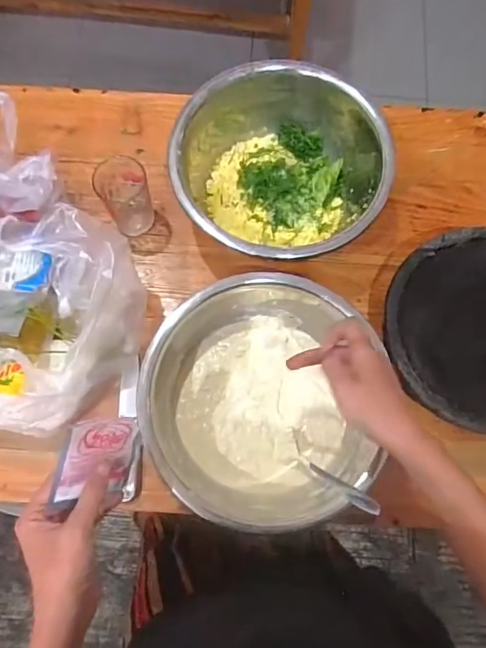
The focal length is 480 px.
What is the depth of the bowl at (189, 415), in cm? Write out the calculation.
Opposite edges: (262, 273), (262, 533)
Real size ≈ 30.0 cm
Size in the image = 533 - 273 = 260 px
Distance from the camera = focal length * real size / size in the image = 480 * 30.0 / 260 = 55.4 cm
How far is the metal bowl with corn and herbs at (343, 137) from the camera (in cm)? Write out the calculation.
Opposite edges: (167, 158), (395, 158)
Real size ≈ 29.6 cm
Size in the image = 395 - 167 = 228 px
Distance from the camera = focal length * real size / size in the image = 480 * 29.6 / 228 = 62.3 cm
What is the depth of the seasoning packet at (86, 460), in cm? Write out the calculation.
Opposite edges: (135, 419), (48, 514)
Real size ≈ 11.2 cm
Size in the image = sqrt((135 - 48)^2 + (514 - 419)^2) = 129 px
Distance from the camera = focal length * real size / size in the image = 480 * 11.2 / 129 = 41.7 cm
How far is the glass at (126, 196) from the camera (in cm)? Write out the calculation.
Opposite edges: (106, 159), (150, 229)
Real size ≈ 11.1 cm
Size in the image = sqrt((150 - 106)^2 + (229 - 159)^2) = 83 px
Distance from the camera = focal length * real size / size in the image = 480 * 11.1 / 83 = 64.2 cm
